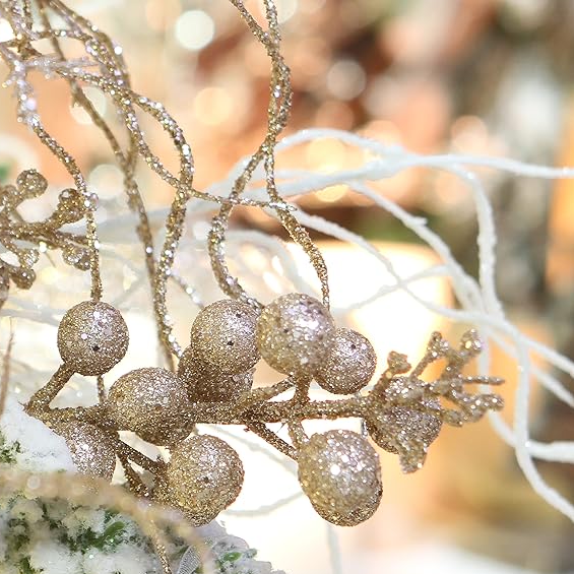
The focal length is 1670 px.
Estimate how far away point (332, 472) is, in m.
0.33
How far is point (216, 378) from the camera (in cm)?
36.2
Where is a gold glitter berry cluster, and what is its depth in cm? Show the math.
Position in the image: (248, 404)
Endpoints: (29, 404), (498, 404)
Size in pixels = 498 - 29 = 469 px
True size ≈ 9.7 cm
Depth = focal length · true size / size in pixels = 1670 · 9.7 / 469 = 34.5 cm
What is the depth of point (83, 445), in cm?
35.3
